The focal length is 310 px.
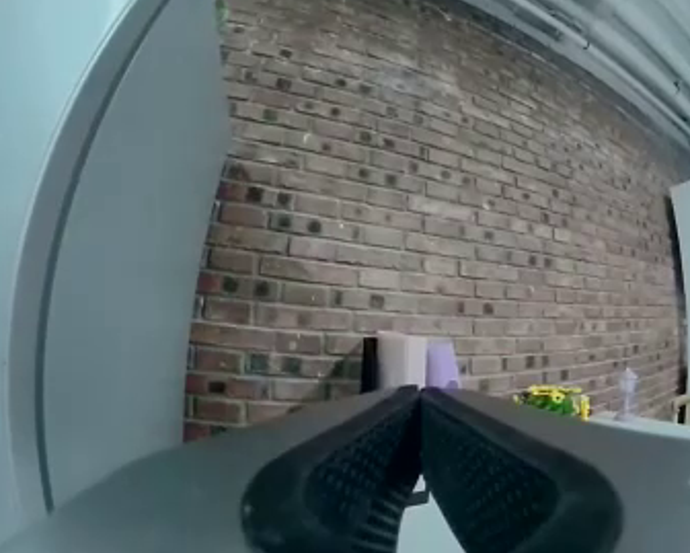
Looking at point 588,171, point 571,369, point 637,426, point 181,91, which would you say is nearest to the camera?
point 181,91

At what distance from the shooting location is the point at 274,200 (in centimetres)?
84.7

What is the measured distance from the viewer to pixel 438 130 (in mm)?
979

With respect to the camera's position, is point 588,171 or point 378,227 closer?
point 378,227

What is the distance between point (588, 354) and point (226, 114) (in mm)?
1479

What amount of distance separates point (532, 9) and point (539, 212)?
43.20 inches

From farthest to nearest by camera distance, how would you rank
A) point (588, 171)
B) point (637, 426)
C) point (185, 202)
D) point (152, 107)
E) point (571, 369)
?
point (588, 171) > point (571, 369) > point (637, 426) > point (185, 202) > point (152, 107)

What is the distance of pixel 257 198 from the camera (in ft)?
2.75

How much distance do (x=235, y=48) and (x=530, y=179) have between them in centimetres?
119.5

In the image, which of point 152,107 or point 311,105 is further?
point 311,105

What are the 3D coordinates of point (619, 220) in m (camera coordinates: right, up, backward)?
(1.362, 0.243, -1.160)

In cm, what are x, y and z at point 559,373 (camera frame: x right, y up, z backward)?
(77.9, -39.4, -98.1)

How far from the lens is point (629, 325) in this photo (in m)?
1.10

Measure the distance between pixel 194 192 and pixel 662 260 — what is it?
2.21 meters

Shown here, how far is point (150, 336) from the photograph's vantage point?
44.9cm

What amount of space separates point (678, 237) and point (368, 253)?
198.3cm

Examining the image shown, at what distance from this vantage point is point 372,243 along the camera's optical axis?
2.910 feet

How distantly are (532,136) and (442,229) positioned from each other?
682 mm

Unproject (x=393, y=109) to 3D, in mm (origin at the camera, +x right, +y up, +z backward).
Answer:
(146, 563, -950)

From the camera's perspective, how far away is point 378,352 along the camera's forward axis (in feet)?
2.46

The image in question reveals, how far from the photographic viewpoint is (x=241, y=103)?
2.801ft

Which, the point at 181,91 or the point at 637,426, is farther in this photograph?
the point at 637,426

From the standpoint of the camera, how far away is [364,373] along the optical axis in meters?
0.82
